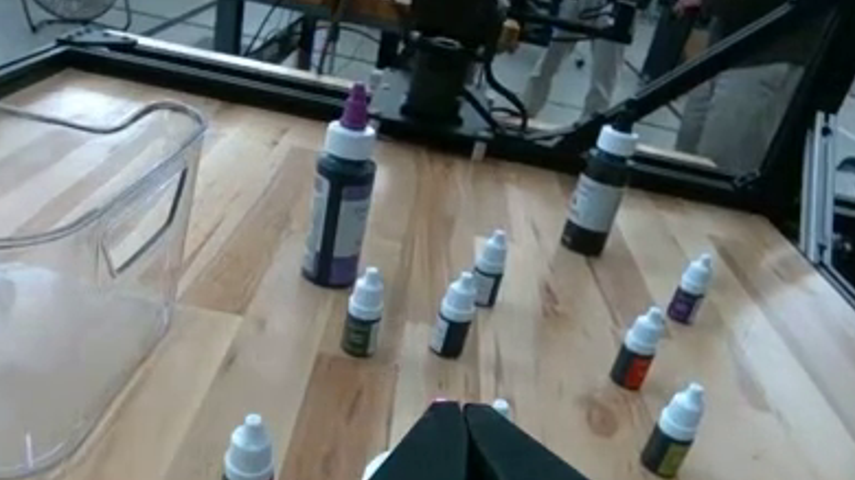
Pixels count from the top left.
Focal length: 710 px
Q1. If I want a cropped picture showing the small bottle located at (599,193) without the purple bottle located at (345,178), should I cut from the right or left side?
A1. left

Q2. Suppose the frame were flipped horizontally; would the purple bottle located at (345,178) then be rightward of the small bottle located at (599,193)?
A2. yes

